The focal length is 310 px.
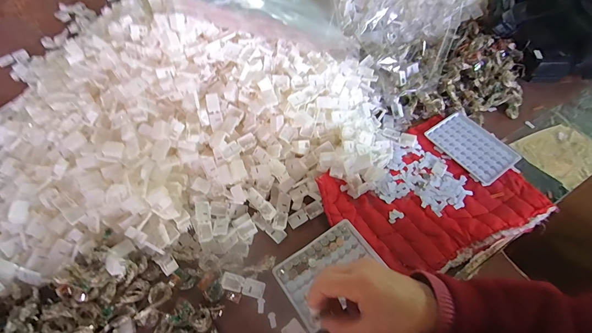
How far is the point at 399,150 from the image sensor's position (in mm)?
517

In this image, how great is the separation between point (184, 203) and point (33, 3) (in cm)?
77.1

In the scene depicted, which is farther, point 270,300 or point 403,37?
point 403,37

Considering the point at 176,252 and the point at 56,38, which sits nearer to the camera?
the point at 176,252

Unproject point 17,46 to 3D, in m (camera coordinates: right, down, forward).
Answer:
(-0.612, -0.264, 0.676)

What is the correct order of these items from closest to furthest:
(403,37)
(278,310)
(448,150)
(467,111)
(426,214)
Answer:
(278,310) → (426,214) → (448,150) → (467,111) → (403,37)

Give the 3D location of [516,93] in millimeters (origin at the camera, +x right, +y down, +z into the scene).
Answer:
(427, -141, 596)

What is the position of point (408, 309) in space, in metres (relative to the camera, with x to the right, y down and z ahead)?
(0.105, 0.133, 0.286)

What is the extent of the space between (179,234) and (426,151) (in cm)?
41.2

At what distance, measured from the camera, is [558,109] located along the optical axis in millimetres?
588

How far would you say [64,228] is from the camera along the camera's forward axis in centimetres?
40.2

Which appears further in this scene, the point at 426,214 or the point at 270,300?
the point at 426,214

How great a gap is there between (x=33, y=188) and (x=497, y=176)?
684mm

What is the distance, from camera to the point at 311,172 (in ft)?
1.542

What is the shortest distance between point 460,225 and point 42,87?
694 millimetres

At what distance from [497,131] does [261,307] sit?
0.508 meters

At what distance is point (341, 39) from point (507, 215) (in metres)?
0.443

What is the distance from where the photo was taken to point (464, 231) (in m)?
0.441

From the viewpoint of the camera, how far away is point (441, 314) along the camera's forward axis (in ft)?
0.950

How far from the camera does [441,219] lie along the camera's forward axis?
45.4 cm

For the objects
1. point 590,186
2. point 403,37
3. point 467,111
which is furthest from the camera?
point 590,186

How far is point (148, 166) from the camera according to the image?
418mm

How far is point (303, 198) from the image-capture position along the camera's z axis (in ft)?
1.525
